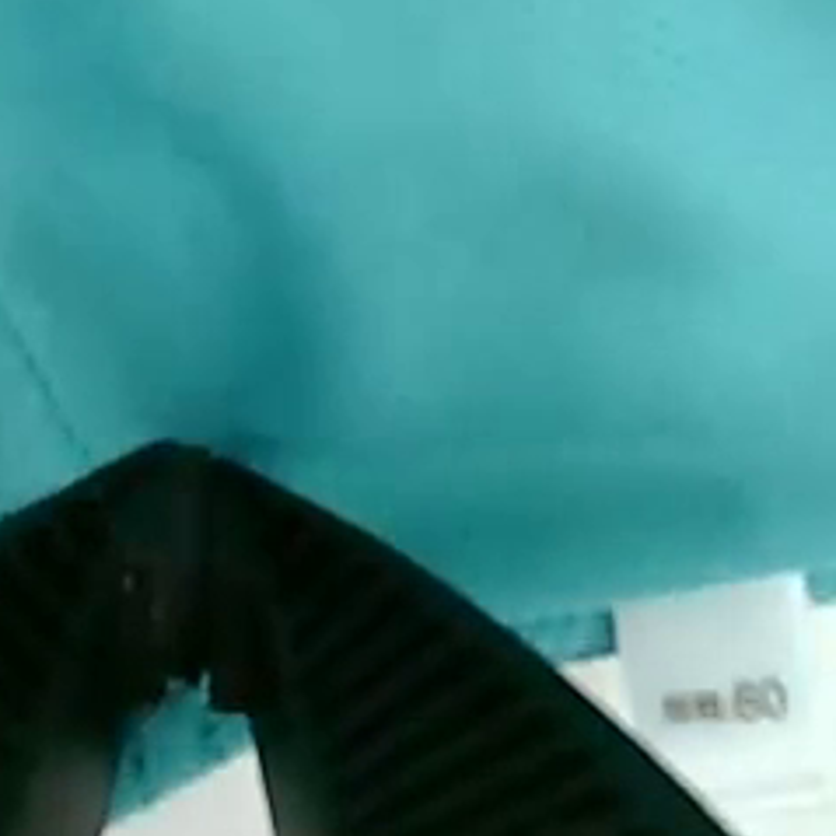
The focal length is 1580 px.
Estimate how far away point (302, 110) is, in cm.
11.3
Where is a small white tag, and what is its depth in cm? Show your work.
Position in the image: (715, 662)
Endpoints: (629, 703), (810, 687)
Apparent size = sqrt((810 - 629)^2 + (703 - 687)^2) = 182 px
Real size: about 1.4 cm
Distance from the camera = focal length * real size / apparent size = 1580 * 1.4 / 182 = 12.2 cm
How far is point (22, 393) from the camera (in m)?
0.120
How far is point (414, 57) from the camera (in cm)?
11.2
